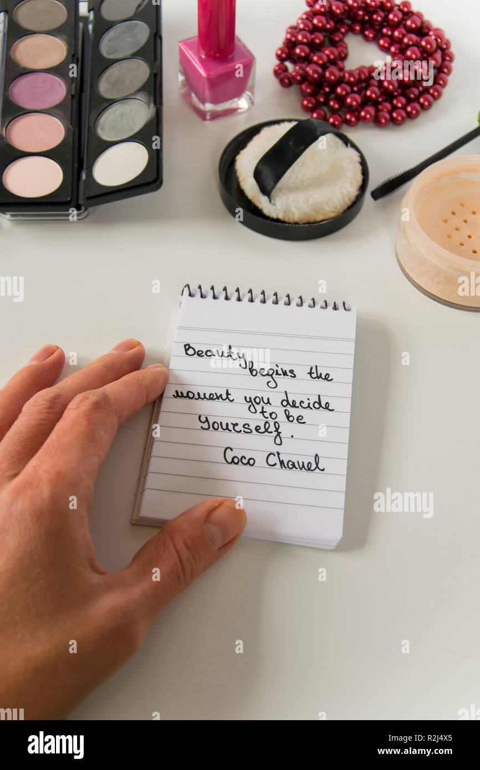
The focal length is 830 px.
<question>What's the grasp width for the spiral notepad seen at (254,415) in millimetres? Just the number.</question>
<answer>77</answer>
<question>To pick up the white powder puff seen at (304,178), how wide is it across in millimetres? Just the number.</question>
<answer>57</answer>
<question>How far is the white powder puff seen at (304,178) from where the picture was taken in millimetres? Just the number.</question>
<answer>372</answer>
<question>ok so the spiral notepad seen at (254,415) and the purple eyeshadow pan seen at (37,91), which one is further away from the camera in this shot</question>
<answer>purple eyeshadow pan</answer>
